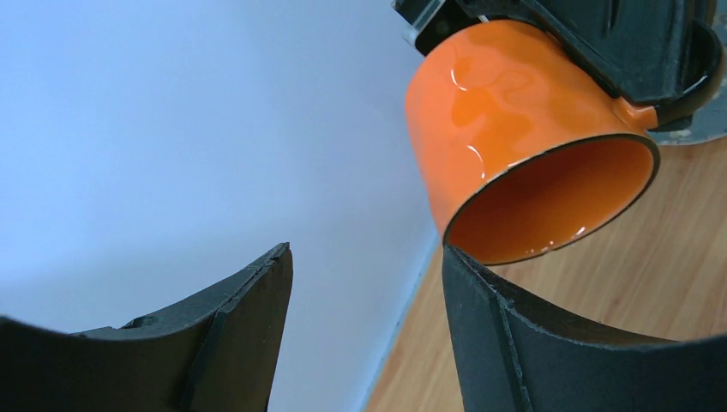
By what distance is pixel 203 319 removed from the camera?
7.5 cm

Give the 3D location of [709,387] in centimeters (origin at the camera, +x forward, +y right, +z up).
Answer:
(3.8, 3.5, -1.8)

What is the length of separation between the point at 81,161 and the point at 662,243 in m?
0.564

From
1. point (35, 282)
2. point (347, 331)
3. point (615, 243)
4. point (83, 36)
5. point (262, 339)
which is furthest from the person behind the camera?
point (347, 331)

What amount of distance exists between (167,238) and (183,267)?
42 millimetres

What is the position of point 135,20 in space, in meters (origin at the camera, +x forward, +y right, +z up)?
(0.396, -0.254, 0.204)

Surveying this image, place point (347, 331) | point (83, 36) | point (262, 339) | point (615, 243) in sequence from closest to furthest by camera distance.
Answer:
point (262, 339) < point (615, 243) < point (83, 36) < point (347, 331)

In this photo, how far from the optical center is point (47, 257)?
0.412m

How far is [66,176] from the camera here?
40.2 centimetres

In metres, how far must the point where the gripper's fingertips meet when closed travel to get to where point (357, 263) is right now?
0.396

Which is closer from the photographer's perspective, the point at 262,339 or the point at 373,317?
the point at 262,339

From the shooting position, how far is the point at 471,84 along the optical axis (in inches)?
5.91

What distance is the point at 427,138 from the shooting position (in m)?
0.166

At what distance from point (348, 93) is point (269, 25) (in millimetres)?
124

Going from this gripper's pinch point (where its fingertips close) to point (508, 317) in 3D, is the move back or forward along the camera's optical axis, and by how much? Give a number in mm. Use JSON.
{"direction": "back", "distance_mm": 67}

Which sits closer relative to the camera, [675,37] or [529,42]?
[675,37]

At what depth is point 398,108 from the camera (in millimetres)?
515

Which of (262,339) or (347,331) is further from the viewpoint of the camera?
(347,331)

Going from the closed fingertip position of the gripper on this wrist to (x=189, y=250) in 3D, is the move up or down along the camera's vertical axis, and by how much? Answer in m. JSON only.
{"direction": "down", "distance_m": 0.033}

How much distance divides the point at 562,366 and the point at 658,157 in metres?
0.118

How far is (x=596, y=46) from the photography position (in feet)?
0.470

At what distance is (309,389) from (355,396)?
0.257 feet

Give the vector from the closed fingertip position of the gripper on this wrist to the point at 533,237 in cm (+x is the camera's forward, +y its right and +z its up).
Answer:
(3.5, 8.3, 0.4)

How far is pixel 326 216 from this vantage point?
1.680 feet

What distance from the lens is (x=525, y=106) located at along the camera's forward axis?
0.444 ft

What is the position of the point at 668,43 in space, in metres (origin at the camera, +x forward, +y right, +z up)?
(0.126, 0.103, 0.057)
